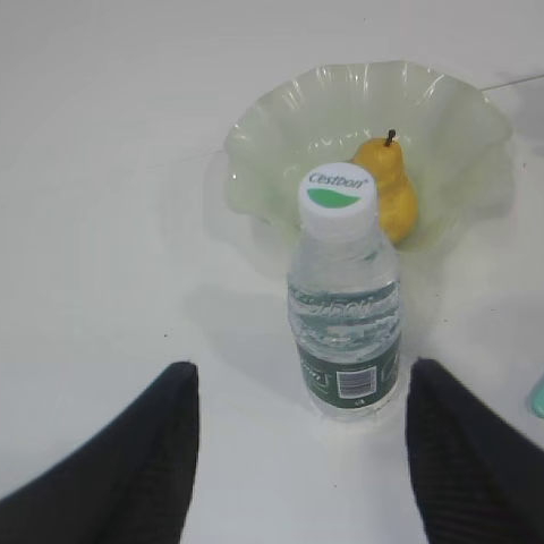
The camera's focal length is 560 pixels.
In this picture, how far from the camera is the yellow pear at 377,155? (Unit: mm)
The camera is 368 millimetres from the yellow pear at 377,155.
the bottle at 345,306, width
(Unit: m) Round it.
Roughly 0.05 metres.
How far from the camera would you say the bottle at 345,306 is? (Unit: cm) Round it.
25 centimetres from the camera.
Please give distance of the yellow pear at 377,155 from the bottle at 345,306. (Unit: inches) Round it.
It's about 6 inches.
